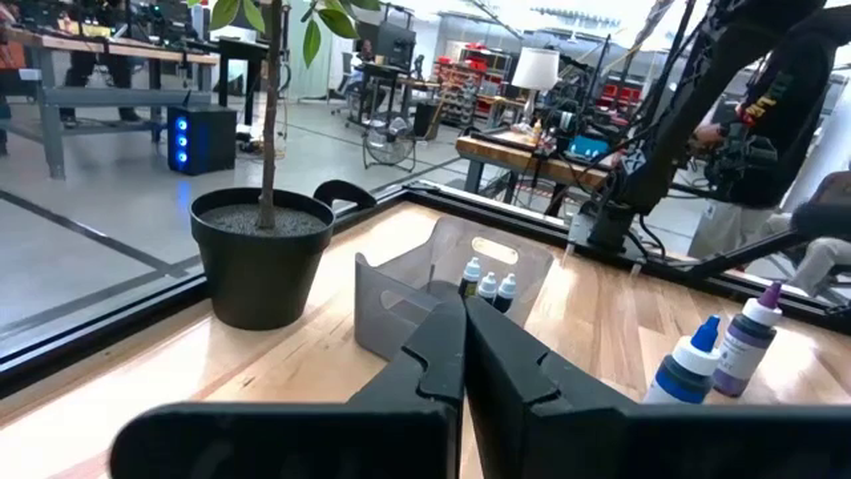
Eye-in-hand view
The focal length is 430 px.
Q: If something struck the purple-capped bottle at pixel x=751, y=331 on its left as seen in the photo, would the purple-capped bottle at pixel x=751, y=331 move toward the middle or the edge of the frame?
A: the edge
Q: If this image were split down the middle into two tiles, which tile would lack the blue-capped bottle at pixel x=681, y=386, left or right?
A: left
